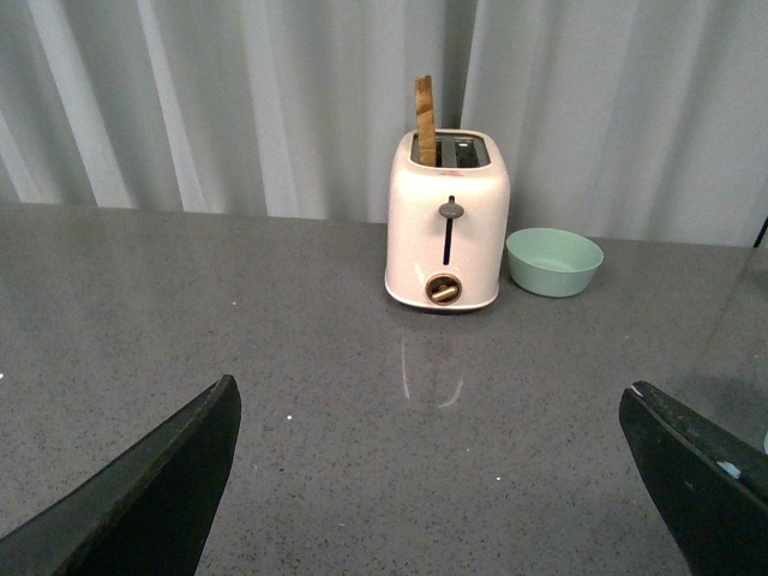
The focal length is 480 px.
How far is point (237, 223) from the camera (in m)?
0.787
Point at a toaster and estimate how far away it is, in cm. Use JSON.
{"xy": [449, 209], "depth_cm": 46.8}
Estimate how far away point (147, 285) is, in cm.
61.6
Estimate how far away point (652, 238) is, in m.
0.746
